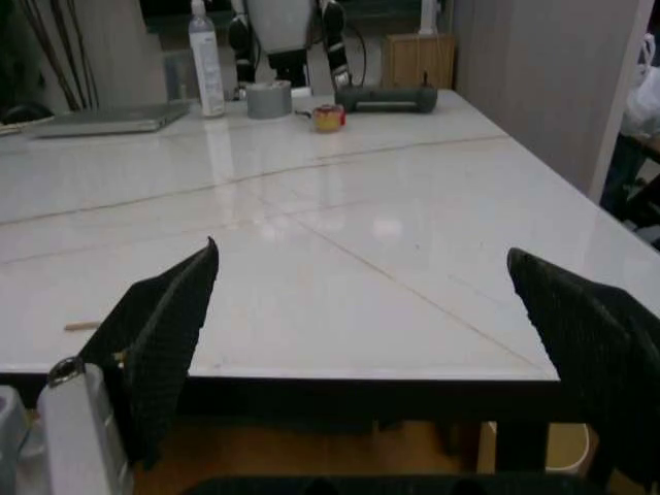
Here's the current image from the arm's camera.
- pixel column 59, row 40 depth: 241 centimetres
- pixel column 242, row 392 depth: 23 centimetres
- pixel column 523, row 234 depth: 33 centimetres
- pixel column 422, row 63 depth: 210 centimetres
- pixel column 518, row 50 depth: 93 centimetres
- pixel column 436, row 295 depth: 27 centimetres
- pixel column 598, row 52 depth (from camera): 67 centimetres
